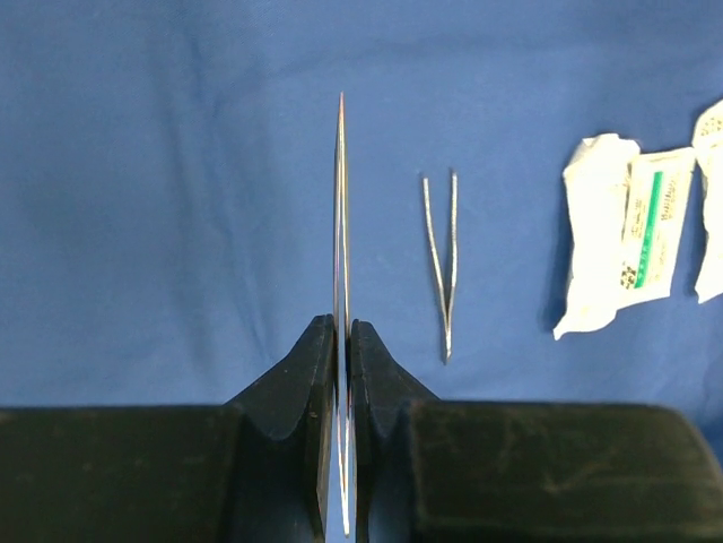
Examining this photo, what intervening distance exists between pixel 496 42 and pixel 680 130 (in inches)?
5.32

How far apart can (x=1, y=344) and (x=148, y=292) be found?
0.179 ft

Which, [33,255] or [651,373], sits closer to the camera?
[33,255]

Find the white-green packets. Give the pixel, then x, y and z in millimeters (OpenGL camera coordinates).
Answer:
(660, 216), at (173, 32, -286)

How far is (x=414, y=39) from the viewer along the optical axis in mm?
202

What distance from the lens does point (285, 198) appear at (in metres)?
0.201

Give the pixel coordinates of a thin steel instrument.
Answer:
[340,204]

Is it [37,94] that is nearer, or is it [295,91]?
[37,94]

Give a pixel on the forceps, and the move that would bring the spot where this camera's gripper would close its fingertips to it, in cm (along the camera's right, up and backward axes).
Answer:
(453, 256), offset (5.2, 2.6, -9.3)

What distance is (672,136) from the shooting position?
27.6 centimetres

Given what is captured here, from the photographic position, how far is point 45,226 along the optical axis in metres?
0.170

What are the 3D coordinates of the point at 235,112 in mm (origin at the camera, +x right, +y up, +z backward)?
(-48, 60, -184)

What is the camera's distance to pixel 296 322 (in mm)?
220

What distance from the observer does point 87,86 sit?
16.2 cm

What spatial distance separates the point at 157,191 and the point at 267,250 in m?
0.049

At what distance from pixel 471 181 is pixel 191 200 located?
0.128m

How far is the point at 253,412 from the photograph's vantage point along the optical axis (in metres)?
0.079

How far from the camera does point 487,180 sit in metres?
0.237

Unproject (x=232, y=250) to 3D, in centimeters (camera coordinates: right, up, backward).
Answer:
(-5.3, 0.9, -19.9)
